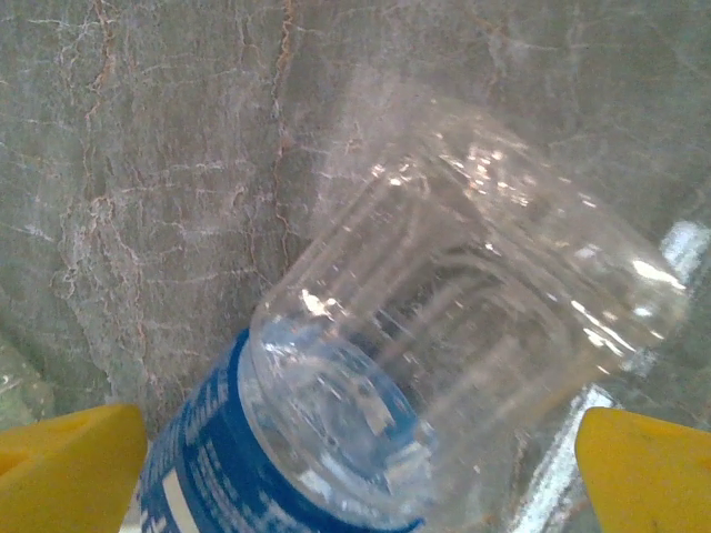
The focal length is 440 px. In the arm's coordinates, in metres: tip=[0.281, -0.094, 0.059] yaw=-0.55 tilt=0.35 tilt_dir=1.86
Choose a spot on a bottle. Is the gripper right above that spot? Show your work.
Bottle: at (474, 288)
Going straight down, the gripper lands at: (399, 343)
Offset right in the picture: about 0.022 m
Offset up in the picture: about 0.019 m
Picture right, in the arm's axes = (cos(yaw), sin(yaw)) = (cos(-0.55), sin(-0.55)) = (0.853, -0.523)
Picture up, in the arm's axes = (-sin(yaw), cos(yaw)) = (0.523, 0.853)
Move = offset right * picture right + offset up * picture up = 0.022 * (0.853, -0.523) + 0.019 * (0.523, 0.853) = (0.029, 0.005) m
New position = tip + move = (0.281, -0.094) + (0.029, 0.005) = (0.310, -0.089) m
Length of the move = sqrt(0.029^2 + 0.005^2) = 0.029 m
Lined up (within 0.02 m)? 0.029 >= 0.02, so no
